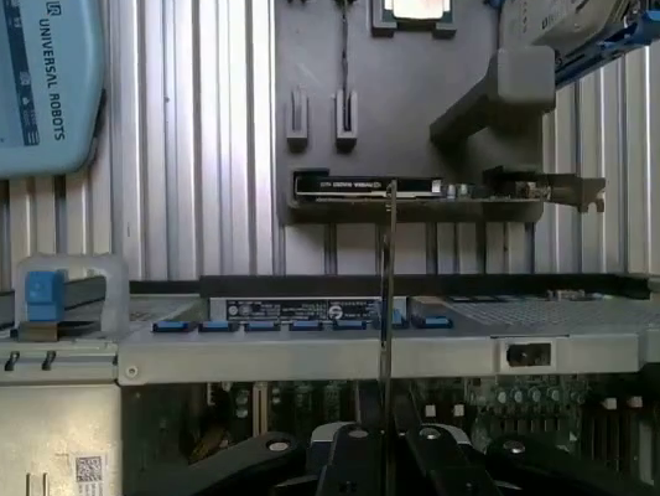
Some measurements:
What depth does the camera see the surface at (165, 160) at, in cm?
About 36.5 cm.
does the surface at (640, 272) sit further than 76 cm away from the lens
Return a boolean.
False
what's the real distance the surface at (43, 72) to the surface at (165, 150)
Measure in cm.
Best guess: 9.0 cm.
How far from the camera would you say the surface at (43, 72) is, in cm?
It's about 32.8 cm away.
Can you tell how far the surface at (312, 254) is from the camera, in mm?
The depth is 371 mm.
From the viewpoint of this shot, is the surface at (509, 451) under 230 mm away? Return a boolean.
True
